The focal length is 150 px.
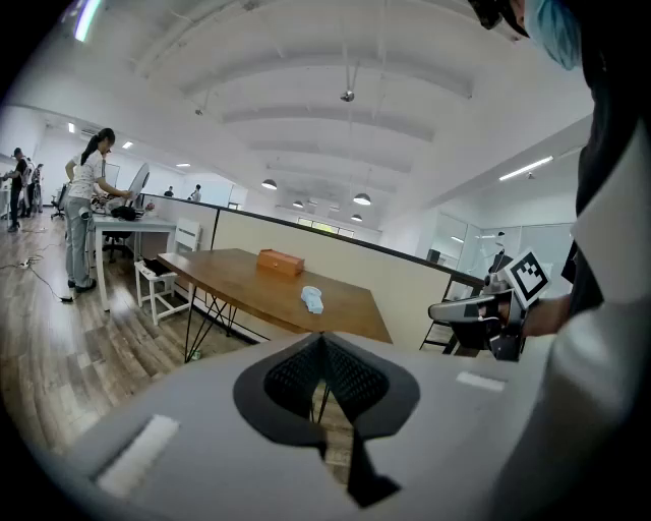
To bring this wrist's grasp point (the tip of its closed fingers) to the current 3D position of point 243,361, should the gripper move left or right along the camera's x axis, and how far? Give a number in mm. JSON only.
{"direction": "left", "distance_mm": 47}

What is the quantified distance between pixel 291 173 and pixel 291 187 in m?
0.92

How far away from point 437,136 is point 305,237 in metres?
3.42

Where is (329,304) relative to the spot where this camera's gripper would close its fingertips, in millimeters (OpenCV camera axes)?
(12, 126, 478)

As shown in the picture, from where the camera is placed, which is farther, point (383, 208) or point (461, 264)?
point (383, 208)

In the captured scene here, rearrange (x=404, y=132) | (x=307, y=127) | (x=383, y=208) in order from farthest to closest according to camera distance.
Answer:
(x=383, y=208), (x=307, y=127), (x=404, y=132)

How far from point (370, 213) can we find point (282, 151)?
3703mm

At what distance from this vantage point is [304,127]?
314.1 centimetres

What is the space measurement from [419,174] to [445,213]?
3.700 feet

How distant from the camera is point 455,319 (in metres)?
0.17

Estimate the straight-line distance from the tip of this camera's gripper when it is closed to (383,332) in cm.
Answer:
45.4

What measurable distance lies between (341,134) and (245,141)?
3.06 m

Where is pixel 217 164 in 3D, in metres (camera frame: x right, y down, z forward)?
(-3.165, -2.818, 3.581)

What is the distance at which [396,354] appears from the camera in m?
0.07

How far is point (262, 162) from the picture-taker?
4.86 m

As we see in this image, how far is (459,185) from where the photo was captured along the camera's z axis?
63.84 inches

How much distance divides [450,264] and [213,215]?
475.3 cm

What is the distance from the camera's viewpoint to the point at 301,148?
3904mm

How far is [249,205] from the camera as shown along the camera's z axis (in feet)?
18.55

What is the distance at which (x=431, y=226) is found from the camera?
10.732 ft

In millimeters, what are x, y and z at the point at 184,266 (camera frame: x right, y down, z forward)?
(-572, 28, 503)

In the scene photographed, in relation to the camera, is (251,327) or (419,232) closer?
(251,327)

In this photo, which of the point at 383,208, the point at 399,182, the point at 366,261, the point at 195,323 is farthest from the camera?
the point at 383,208

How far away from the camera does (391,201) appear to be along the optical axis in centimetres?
498.5

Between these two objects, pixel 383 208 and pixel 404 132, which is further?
pixel 383 208

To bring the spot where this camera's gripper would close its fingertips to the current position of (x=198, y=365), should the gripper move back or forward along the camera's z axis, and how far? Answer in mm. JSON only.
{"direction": "back", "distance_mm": 59}

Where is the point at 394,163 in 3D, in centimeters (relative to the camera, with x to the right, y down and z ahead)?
(184.9, -253.4, 346.1)
